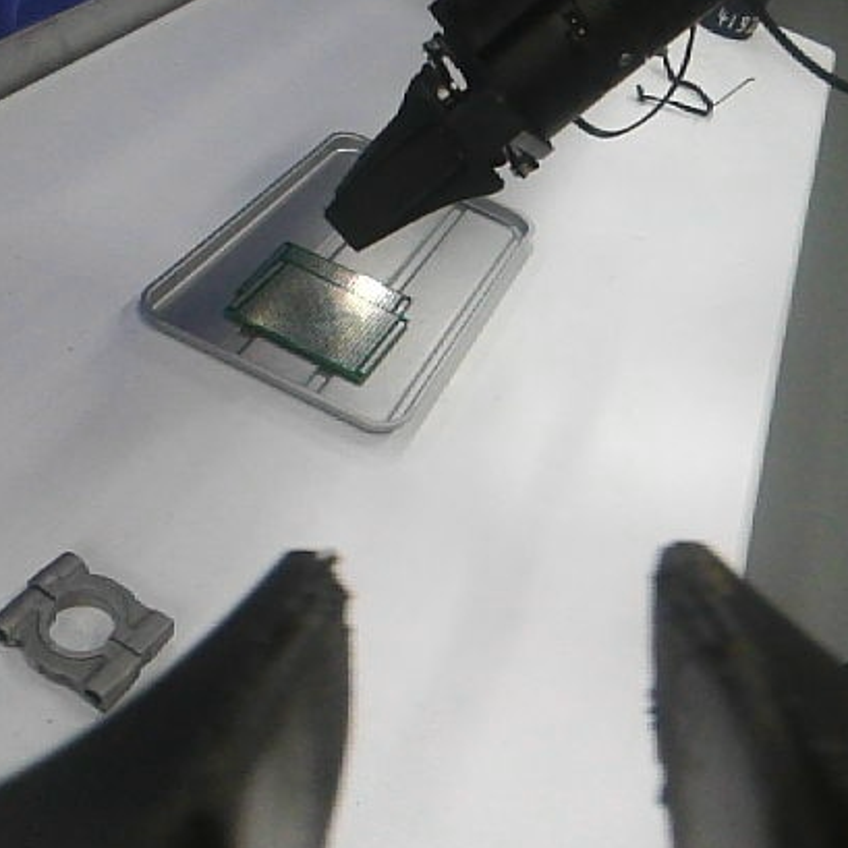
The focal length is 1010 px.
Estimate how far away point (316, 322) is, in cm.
53.6
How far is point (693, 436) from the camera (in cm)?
56.7
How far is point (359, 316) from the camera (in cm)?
55.0
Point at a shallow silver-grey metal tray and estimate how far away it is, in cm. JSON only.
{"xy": [455, 260], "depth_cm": 61.6}
